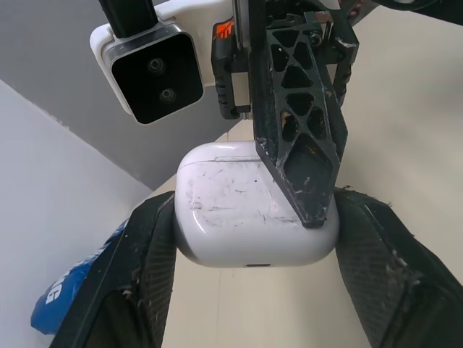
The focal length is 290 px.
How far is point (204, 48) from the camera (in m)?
0.15
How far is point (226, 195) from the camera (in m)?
0.09
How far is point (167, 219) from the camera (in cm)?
8.5
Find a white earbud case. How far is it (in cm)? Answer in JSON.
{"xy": [246, 211], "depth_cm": 8.3}
